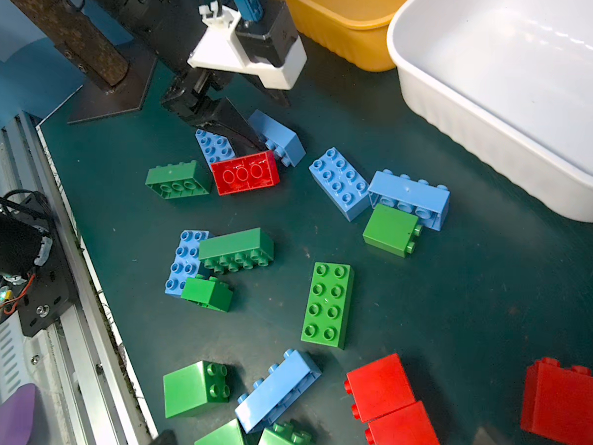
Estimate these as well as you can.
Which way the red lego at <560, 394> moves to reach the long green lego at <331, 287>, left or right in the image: left.
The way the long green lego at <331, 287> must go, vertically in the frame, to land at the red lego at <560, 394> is down.
